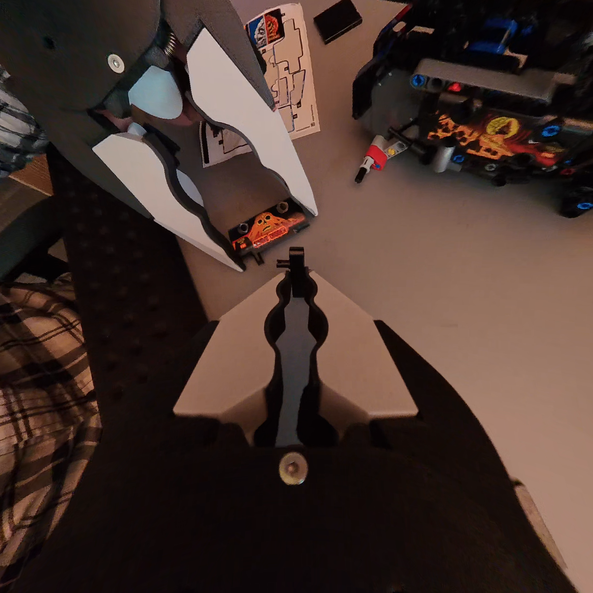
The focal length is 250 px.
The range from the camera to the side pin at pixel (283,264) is 144 millimeters.
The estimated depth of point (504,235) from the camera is 143 millimeters.
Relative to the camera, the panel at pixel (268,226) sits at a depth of 173 millimeters.
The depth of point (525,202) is 143 millimeters.
